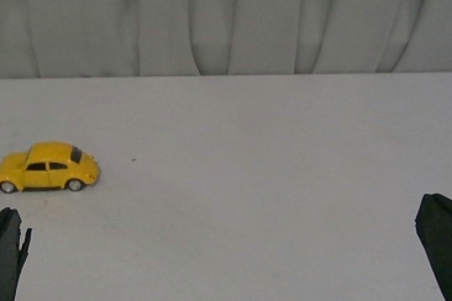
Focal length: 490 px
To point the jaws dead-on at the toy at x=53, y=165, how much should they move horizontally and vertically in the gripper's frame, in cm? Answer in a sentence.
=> Shift 10.9cm to the left and 21.7cm down.
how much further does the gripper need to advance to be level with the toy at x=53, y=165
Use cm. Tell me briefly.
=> Roughly 29.7cm ahead of the tips.
